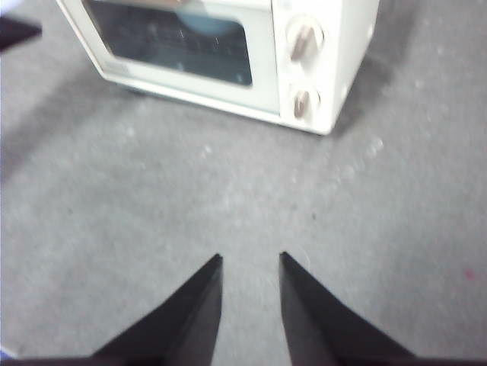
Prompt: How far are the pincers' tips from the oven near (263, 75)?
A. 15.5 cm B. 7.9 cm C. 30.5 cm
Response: C

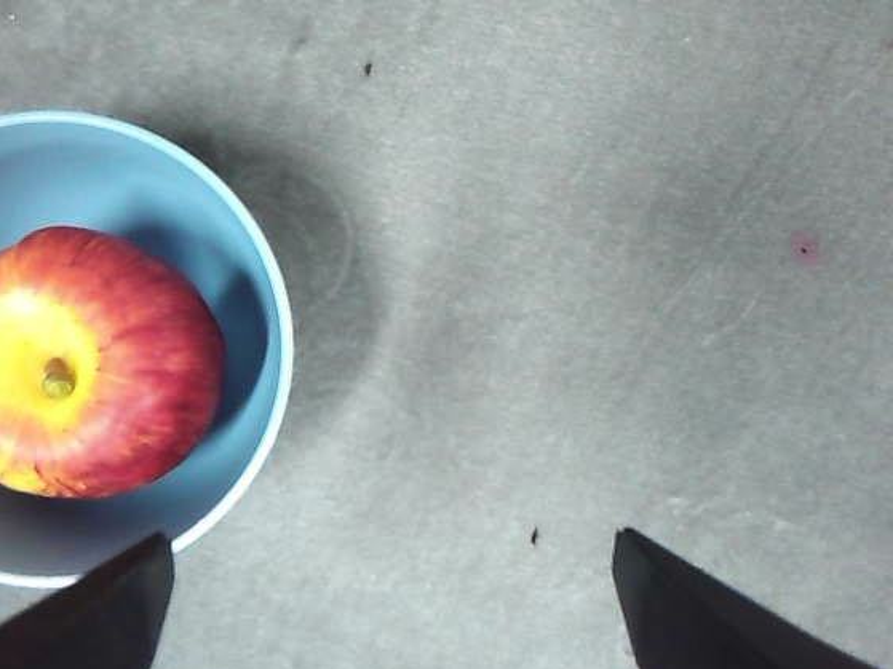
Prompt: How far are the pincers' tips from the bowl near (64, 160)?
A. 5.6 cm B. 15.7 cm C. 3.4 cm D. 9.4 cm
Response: B

